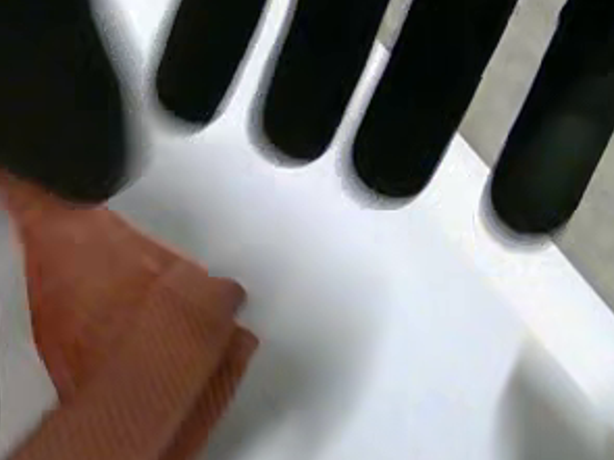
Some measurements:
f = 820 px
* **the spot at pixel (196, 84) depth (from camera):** 145 mm.
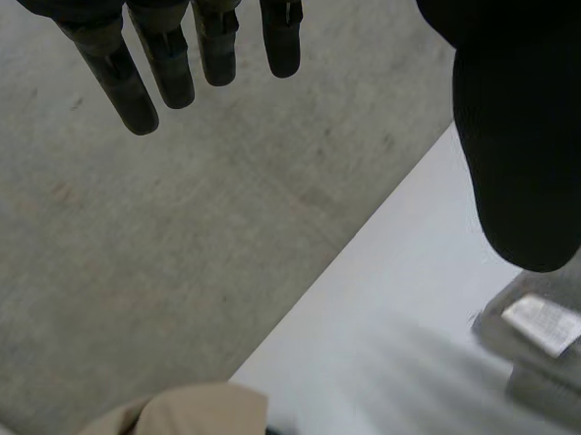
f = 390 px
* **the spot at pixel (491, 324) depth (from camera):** 301 mm.
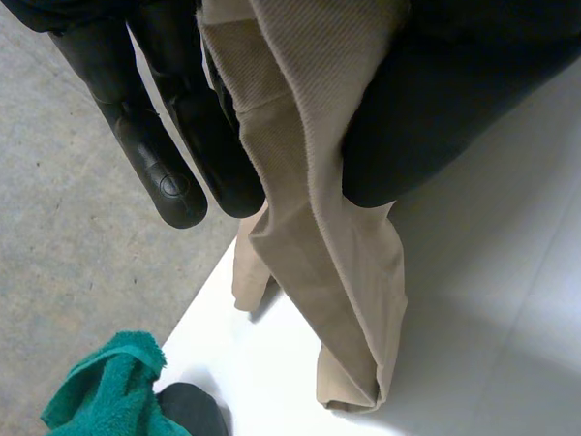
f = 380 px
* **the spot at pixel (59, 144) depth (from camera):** 574 mm.
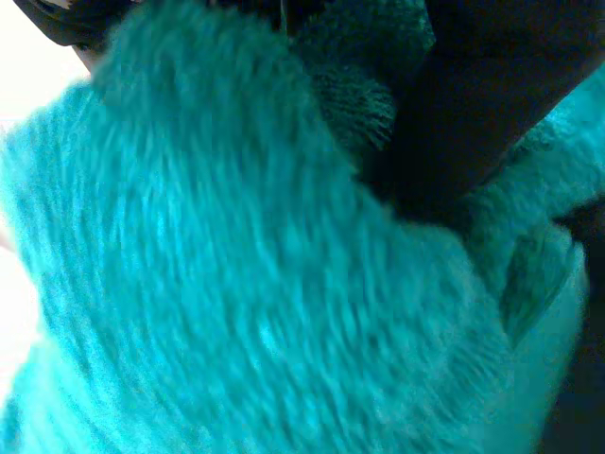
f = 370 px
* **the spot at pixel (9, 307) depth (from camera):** 335 mm.
